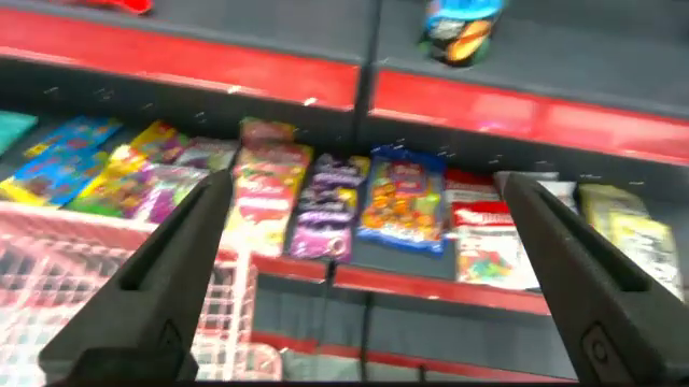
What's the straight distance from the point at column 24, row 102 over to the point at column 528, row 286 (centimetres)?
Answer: Approximately 115.3 centimetres
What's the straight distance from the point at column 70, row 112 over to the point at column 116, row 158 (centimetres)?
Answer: Approximately 21.8 centimetres
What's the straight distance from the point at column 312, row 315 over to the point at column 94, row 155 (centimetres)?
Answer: Approximately 64.4 centimetres
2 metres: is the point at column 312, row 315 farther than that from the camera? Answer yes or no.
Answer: No
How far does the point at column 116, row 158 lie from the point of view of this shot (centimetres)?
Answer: Approximately 70.5 centimetres
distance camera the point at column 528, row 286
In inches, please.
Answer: Approximately 25.9 inches
